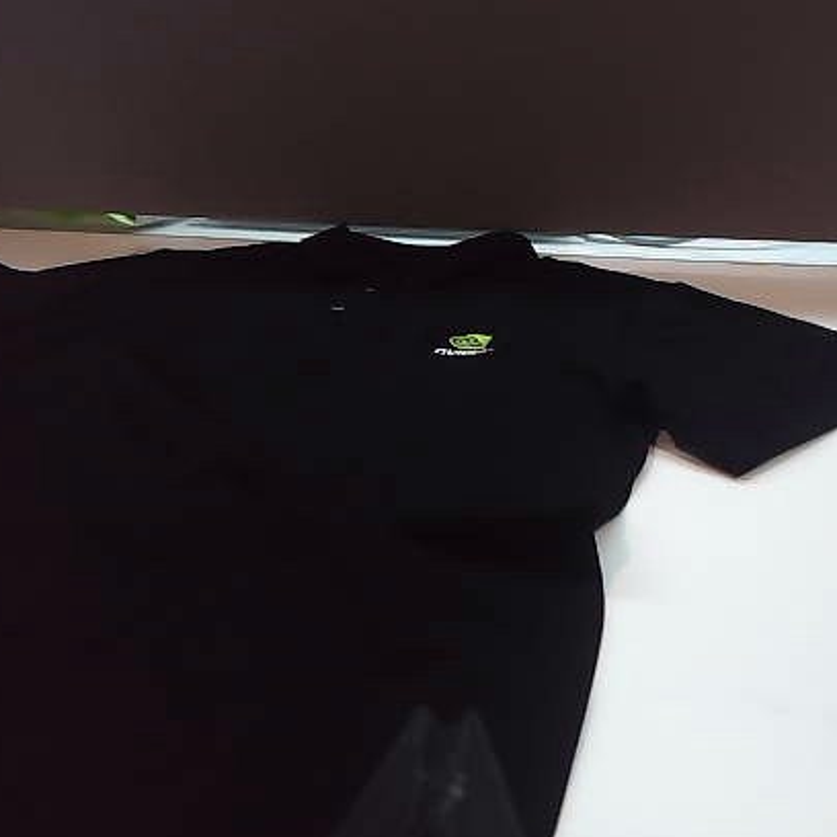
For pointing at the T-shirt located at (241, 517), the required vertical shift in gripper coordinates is down.
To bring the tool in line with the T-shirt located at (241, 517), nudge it left.
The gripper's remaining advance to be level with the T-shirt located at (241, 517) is 262 millimetres.
